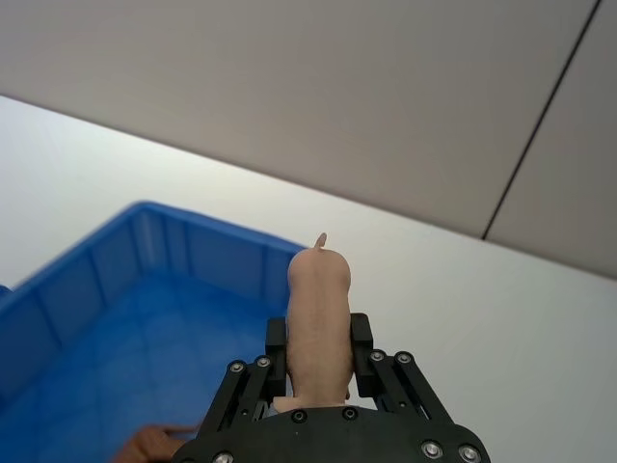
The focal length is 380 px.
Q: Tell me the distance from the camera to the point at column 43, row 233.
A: 39.0 cm
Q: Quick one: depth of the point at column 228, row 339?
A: 30.9 cm
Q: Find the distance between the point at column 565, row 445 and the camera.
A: 27.1 cm
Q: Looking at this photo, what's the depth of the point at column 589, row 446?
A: 27.3 cm
